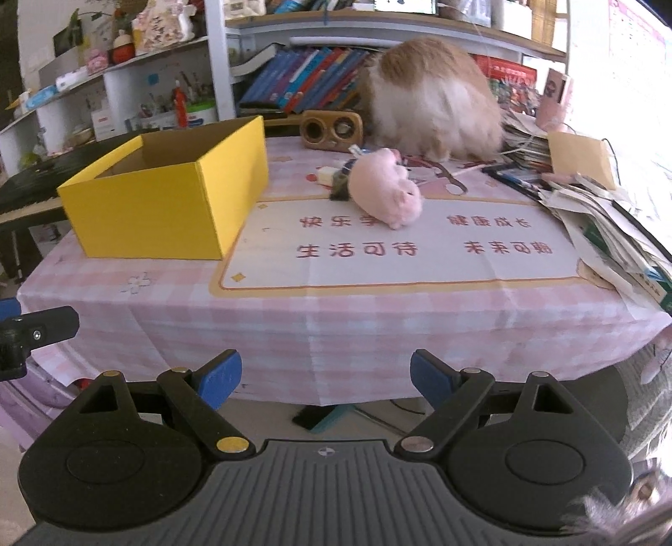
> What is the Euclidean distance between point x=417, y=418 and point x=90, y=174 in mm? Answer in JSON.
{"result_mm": 1050}
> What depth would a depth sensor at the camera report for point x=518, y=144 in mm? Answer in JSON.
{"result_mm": 543}
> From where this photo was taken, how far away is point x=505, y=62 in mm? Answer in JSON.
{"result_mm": 624}
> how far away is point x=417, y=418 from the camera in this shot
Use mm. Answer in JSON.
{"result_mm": 915}
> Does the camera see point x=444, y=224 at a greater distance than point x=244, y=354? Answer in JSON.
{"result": true}
